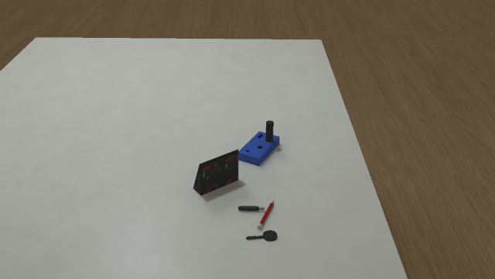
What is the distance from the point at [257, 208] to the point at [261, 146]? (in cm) 21 cm
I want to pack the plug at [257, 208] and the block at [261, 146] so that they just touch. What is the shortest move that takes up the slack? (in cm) 15 cm
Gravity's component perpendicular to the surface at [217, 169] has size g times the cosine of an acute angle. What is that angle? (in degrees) 90 degrees
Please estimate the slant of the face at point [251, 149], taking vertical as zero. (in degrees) 89 degrees
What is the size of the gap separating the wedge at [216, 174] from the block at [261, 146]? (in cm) 5 cm
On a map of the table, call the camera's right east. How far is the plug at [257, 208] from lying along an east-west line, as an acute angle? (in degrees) 1 degree
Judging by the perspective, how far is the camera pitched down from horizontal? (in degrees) 31 degrees
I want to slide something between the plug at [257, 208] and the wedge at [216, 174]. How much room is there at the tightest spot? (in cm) 8 cm
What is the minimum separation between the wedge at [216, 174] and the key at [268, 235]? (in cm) 16 cm
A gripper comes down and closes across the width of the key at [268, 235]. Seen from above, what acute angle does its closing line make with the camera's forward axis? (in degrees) 9 degrees
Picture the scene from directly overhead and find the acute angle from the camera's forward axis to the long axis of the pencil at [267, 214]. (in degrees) 20 degrees
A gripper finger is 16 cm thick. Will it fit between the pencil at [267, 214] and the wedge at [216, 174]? no
